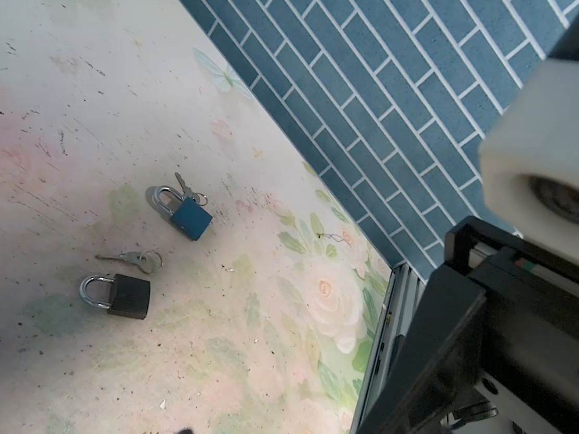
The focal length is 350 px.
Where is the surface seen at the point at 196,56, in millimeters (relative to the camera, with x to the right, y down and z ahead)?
(-149, -239, 594)

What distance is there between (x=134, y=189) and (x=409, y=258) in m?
0.56

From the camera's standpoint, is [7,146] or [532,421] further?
[7,146]

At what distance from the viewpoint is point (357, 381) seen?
1.445 feet

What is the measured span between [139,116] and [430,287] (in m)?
0.41

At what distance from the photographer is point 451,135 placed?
0.62 meters

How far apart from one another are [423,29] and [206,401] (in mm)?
595

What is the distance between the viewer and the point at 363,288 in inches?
22.38

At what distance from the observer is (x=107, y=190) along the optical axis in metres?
0.35

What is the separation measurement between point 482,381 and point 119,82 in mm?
465

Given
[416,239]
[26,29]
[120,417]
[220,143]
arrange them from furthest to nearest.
[416,239], [220,143], [26,29], [120,417]

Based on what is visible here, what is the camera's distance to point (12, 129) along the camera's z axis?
320 mm

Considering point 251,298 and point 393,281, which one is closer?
point 251,298

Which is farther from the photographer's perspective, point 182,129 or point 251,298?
point 182,129

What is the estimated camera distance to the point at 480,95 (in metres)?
0.58

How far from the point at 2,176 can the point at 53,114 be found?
0.09 metres

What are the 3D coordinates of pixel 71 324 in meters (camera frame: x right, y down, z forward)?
(-0.160, 0.075, 0.265)

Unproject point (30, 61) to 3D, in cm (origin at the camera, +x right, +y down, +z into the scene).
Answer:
(-25.1, -14.1, 37.1)

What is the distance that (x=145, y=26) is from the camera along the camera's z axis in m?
0.54

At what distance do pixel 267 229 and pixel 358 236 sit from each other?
0.24 metres

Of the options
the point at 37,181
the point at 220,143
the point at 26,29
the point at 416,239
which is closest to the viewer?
the point at 37,181

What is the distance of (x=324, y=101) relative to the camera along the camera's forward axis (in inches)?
27.17

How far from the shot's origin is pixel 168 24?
0.59m
